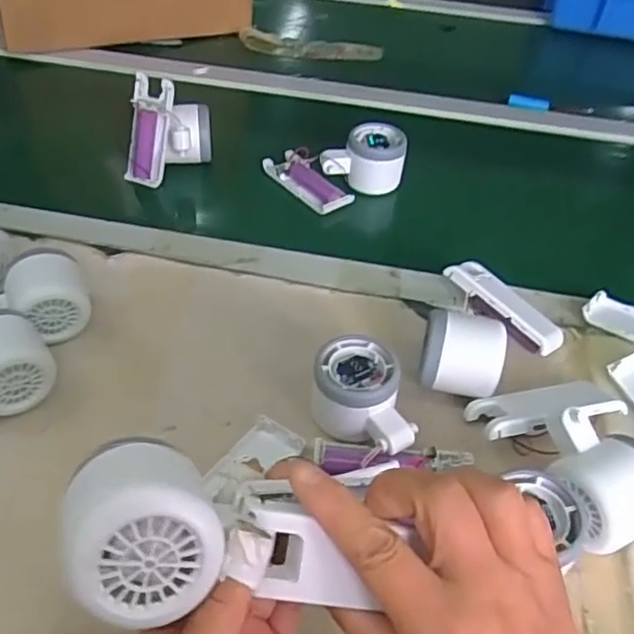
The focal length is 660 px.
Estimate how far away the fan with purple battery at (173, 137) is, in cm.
66.6
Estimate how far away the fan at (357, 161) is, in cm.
67.9
